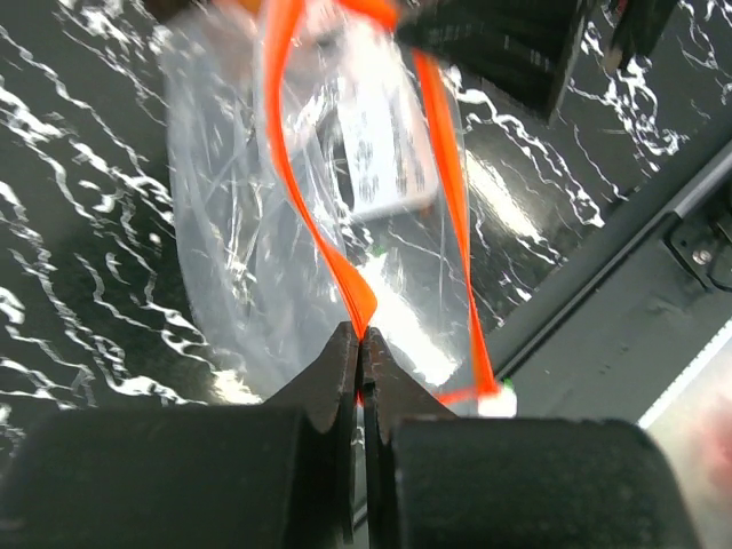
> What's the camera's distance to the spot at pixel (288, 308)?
38.2 cm
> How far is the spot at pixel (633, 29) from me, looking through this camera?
16.1 cm
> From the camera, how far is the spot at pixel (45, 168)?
36.0 cm
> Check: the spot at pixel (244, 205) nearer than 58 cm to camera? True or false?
true
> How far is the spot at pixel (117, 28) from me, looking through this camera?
37.3 cm
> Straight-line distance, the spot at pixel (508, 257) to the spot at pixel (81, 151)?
38.0 cm
